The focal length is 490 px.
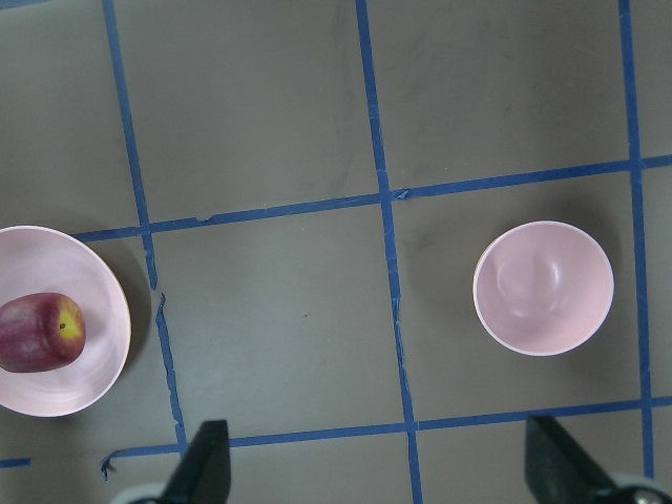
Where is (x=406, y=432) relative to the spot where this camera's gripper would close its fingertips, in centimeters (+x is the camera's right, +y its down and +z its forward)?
(5.9, 12.6, 34.2)

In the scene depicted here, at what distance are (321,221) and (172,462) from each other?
30.7cm

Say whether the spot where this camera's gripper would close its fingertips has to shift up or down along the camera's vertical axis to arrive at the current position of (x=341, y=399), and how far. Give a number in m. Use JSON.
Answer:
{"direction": "down", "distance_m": 0.092}

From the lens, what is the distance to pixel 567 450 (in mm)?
122

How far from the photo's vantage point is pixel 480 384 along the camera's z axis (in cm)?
49.1

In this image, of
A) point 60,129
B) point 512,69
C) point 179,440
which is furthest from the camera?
point 179,440

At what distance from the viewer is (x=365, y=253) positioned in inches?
18.92

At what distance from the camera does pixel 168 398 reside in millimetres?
513

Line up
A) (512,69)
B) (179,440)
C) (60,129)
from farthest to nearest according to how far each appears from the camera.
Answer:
1. (179,440)
2. (60,129)
3. (512,69)

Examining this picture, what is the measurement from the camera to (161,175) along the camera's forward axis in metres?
0.483

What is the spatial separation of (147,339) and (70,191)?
169 mm

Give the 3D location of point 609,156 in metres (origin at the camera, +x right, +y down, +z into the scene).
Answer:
(0.254, -0.091, 0.455)

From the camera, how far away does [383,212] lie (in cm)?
47.4

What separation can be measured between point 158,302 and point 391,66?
328mm

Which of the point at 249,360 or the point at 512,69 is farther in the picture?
the point at 249,360

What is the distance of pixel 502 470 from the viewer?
501 mm

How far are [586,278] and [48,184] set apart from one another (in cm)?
52.8

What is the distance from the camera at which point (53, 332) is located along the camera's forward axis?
440 mm

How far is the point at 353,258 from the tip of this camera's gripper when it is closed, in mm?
326

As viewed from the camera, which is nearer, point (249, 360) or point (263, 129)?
point (263, 129)

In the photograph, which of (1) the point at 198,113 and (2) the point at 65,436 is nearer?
(1) the point at 198,113

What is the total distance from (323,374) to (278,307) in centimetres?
8.3

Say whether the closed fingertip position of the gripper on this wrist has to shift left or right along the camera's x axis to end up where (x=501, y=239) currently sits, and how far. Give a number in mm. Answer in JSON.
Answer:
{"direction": "right", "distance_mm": 133}

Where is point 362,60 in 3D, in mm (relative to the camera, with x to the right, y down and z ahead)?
(24, -181, 456)

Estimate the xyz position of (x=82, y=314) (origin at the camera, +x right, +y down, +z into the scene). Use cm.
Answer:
(-25.9, 6.2, 49.4)

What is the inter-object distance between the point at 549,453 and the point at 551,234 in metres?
0.347

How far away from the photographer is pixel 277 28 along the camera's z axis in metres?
0.457
